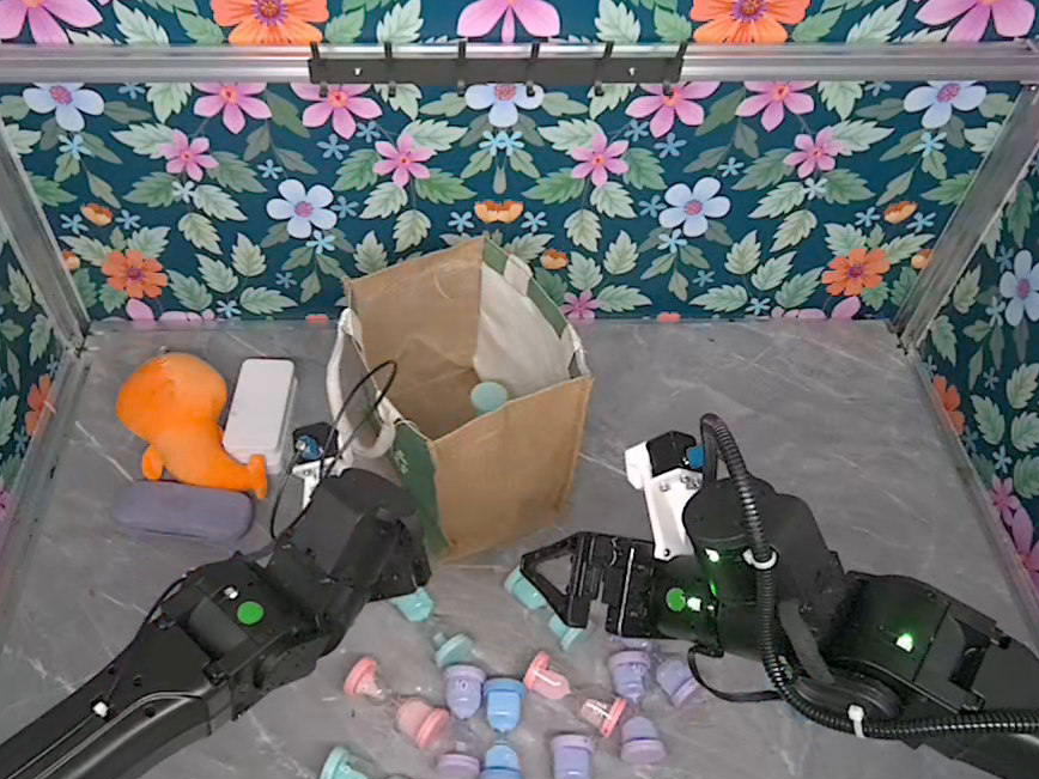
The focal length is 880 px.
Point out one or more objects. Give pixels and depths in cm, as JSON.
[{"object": "teal hourglass near bag", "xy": [453, 650], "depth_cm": 89.4}, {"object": "purple hourglass", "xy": [462, 683], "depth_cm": 87.0}, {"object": "orange plush toy", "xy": [174, 403], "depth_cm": 105.2}, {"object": "white rectangular box", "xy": [265, 393], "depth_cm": 108.6}, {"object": "blue hourglass", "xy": [503, 697], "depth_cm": 87.7}, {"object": "black hook rail", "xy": [608, 71], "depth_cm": 93.4}]
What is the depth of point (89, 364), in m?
1.21
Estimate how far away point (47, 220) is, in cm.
113.1
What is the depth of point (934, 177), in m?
1.08
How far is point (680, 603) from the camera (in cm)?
58.2
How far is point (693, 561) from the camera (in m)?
0.60
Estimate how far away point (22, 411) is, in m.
1.15
